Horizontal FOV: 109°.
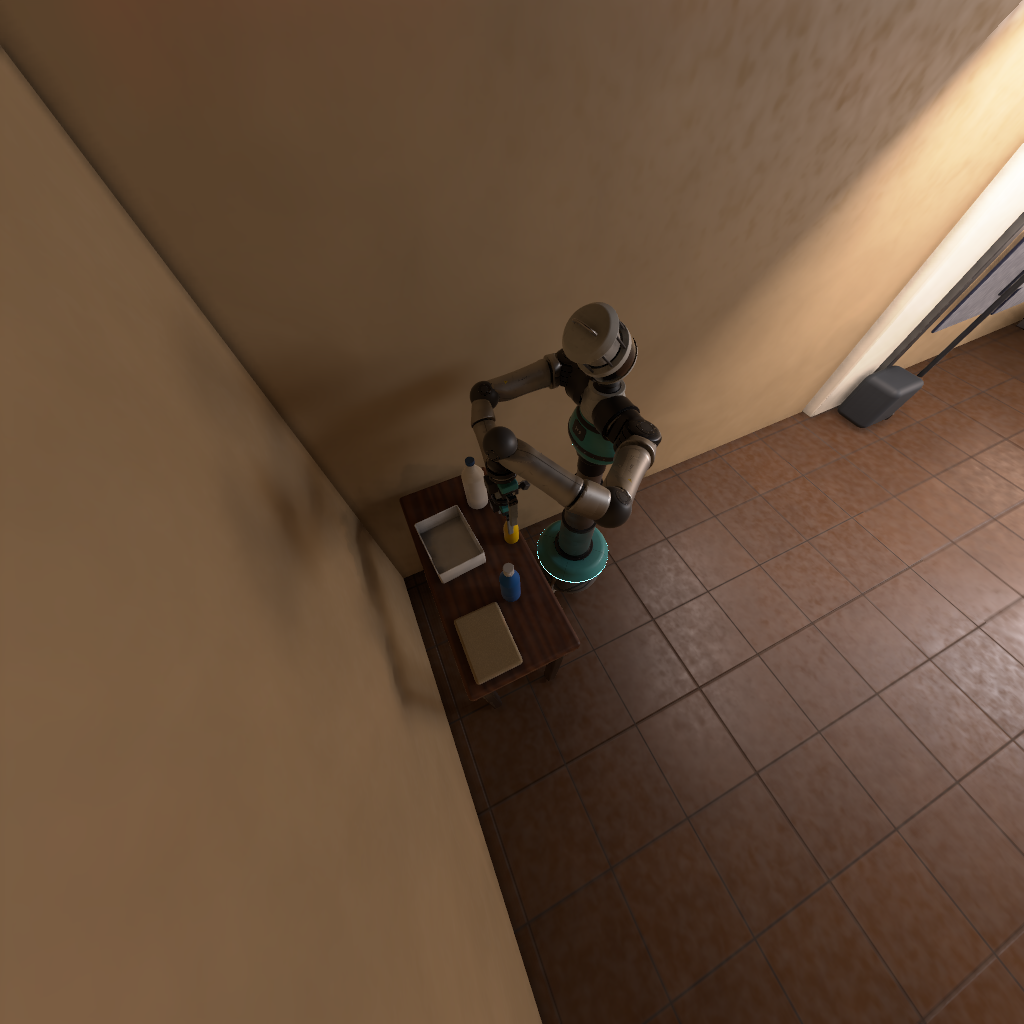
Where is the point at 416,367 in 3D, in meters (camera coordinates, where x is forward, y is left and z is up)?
(1.170, 0.308, 0.467)

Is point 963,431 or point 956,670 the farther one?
point 963,431

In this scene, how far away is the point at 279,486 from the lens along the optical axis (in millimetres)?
877

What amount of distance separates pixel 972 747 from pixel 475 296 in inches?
112.09

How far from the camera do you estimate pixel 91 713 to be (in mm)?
298

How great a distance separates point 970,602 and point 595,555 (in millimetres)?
2138

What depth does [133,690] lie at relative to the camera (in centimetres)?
33.9

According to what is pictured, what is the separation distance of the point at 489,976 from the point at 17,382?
5.016 ft

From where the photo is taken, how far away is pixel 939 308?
2.212 meters

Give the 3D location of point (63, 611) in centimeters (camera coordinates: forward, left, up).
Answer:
(30.8, 38.1, -8.4)

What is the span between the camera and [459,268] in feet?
3.274

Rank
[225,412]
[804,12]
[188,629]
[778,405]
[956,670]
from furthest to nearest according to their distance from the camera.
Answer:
1. [778,405]
2. [956,670]
3. [804,12]
4. [225,412]
5. [188,629]

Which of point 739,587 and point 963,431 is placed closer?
point 739,587

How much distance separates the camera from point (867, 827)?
1515mm

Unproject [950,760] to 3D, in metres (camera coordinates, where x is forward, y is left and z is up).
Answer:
(1.625, -1.967, -1.115)

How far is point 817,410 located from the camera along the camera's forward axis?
8.929 feet

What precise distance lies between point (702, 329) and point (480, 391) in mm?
1176

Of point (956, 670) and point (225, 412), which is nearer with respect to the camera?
point (225, 412)

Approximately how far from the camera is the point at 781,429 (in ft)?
8.956

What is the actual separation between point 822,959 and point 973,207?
3301 mm

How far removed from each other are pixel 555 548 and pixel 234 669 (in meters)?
1.464

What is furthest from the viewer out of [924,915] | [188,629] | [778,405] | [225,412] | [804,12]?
[778,405]

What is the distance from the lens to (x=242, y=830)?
39.4 cm
